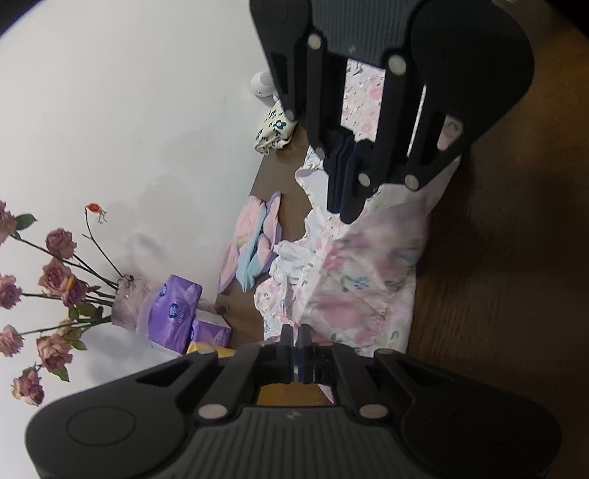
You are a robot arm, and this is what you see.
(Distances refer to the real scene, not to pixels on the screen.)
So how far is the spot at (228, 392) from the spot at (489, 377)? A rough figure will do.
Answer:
0.13 metres
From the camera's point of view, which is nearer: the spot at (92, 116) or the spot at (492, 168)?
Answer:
The spot at (492, 168)
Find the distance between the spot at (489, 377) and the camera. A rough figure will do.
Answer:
0.11 metres
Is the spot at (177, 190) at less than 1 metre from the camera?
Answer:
Yep
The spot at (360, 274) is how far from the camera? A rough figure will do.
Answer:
0.18 metres
